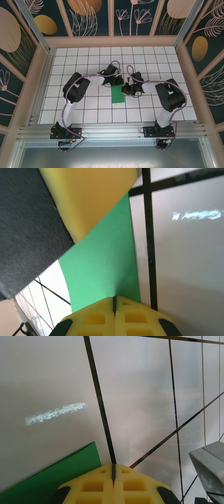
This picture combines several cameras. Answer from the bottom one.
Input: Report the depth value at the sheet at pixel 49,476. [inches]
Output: Looks like 2.7 in.
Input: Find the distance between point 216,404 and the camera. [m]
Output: Roughly 0.276 m.
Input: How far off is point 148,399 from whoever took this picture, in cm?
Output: Around 12.1 cm.
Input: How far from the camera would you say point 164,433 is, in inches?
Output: Maybe 5.7 in.
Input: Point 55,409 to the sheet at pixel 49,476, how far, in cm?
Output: 3.3 cm
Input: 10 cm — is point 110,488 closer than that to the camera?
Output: yes
